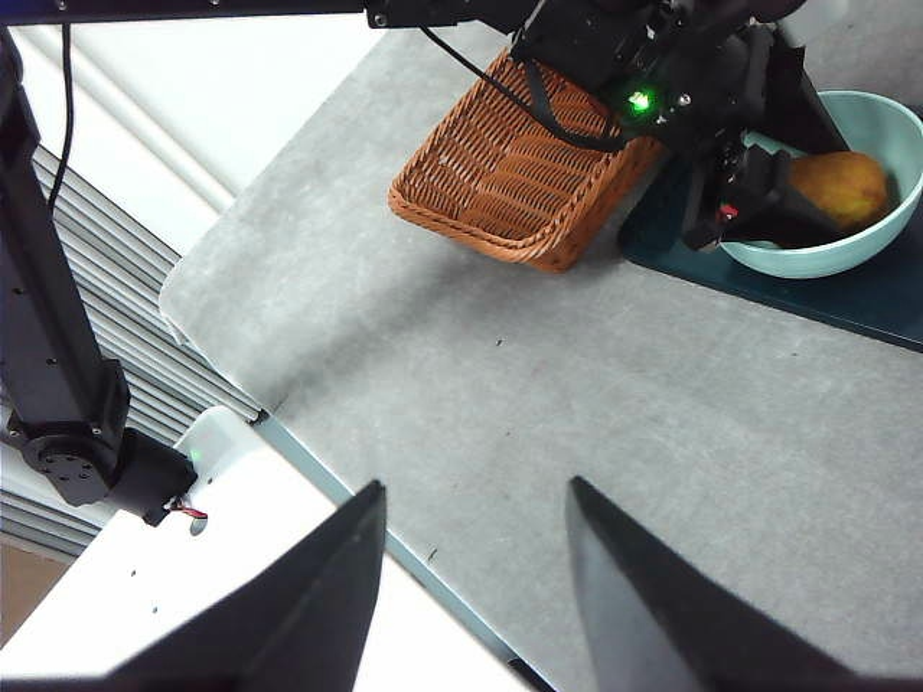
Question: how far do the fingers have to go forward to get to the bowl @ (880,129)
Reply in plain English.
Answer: Depth-wise, along the approach, the bowl @ (880,129) lies in front of the fingers by 28.2cm.

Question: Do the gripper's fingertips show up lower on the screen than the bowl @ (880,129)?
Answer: Yes.

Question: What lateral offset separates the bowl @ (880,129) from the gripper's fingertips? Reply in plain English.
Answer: The lateral offset of the bowl @ (880,129) from the gripper fingertips is 22.9cm right.

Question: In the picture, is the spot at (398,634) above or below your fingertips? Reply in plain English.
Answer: The spot at (398,634) appears below the fingertips in the picture.

